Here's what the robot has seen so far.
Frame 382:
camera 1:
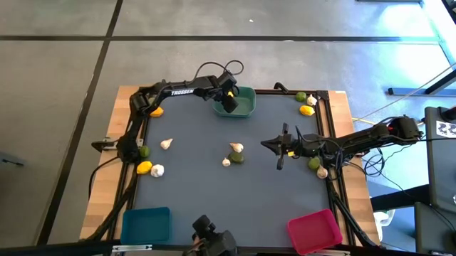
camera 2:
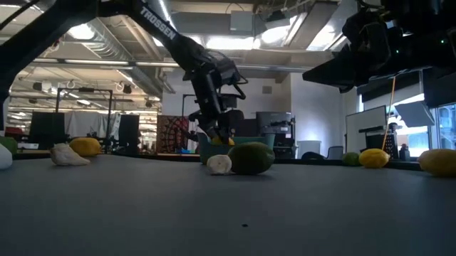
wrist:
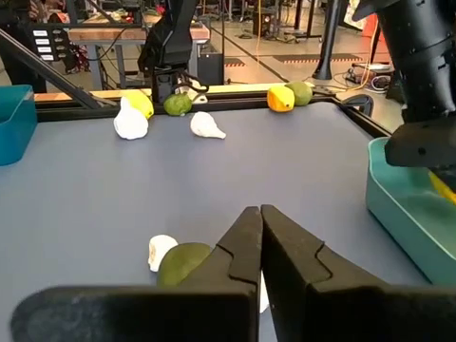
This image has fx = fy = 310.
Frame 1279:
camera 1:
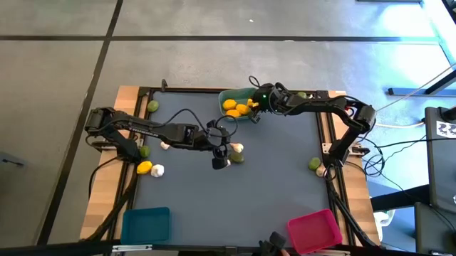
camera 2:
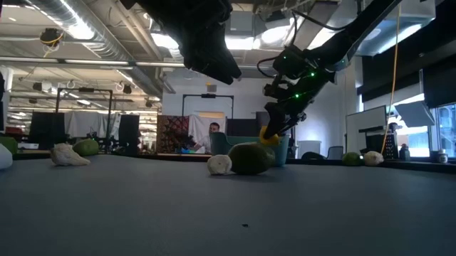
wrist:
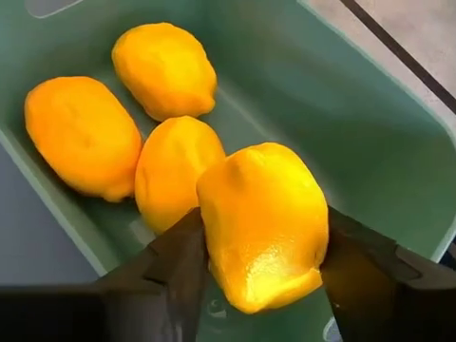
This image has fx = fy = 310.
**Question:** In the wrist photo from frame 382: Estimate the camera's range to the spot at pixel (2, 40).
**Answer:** Around 51.6 cm

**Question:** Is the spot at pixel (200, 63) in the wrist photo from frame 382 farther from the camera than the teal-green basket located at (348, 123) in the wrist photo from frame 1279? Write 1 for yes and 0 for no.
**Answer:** 1

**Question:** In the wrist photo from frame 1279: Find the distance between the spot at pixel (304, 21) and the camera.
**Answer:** Around 14.9 cm

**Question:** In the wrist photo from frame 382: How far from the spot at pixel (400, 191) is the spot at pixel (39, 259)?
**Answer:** Around 41.9 cm

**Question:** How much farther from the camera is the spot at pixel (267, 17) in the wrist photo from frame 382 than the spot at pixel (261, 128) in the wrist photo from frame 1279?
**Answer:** 492.9 cm

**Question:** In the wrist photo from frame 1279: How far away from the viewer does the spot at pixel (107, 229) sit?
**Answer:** Around 16.2 cm

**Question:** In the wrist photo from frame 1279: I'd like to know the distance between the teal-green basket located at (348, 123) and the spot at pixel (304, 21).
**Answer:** Around 5.6 cm

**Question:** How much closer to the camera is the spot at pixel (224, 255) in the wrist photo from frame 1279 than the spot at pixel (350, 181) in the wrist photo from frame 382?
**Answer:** 34.5 cm

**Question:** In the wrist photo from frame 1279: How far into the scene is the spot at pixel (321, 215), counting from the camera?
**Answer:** Around 8.5 cm

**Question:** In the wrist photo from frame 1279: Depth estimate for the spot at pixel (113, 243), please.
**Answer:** Around 15.9 cm

